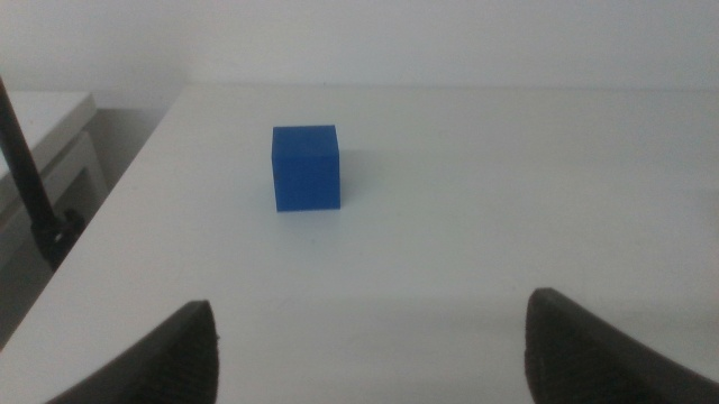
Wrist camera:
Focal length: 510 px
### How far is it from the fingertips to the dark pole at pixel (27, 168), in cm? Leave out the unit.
42.7

